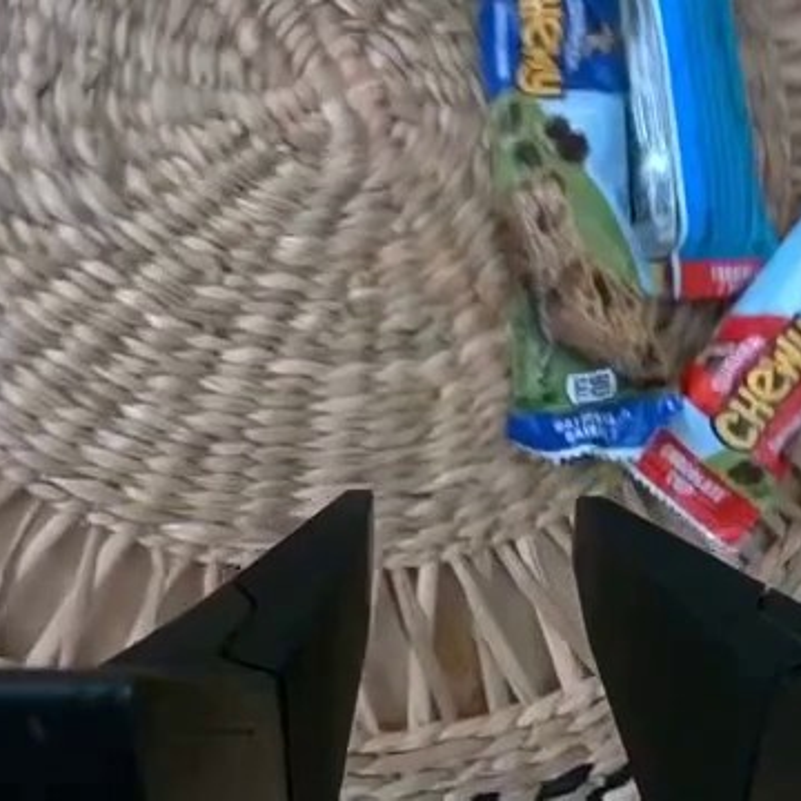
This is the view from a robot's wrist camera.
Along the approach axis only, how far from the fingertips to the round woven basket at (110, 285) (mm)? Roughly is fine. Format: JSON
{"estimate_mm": 78}
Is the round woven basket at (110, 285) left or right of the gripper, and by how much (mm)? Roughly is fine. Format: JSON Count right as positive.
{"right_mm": -87}
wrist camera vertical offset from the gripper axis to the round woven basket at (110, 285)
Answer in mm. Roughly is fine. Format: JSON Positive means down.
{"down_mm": -23}
